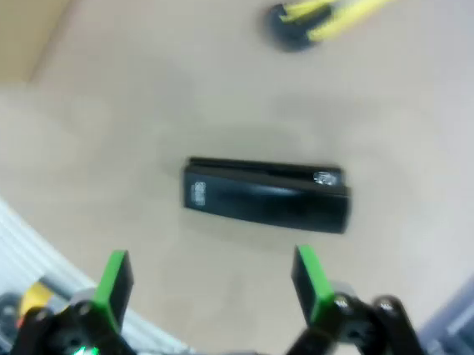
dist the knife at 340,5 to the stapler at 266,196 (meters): 0.148
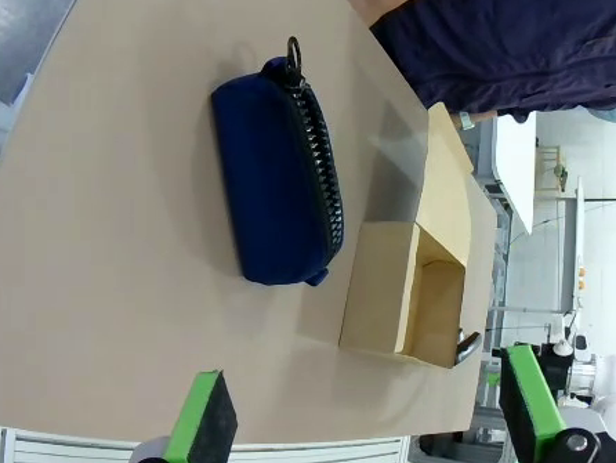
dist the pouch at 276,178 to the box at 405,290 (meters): 0.267
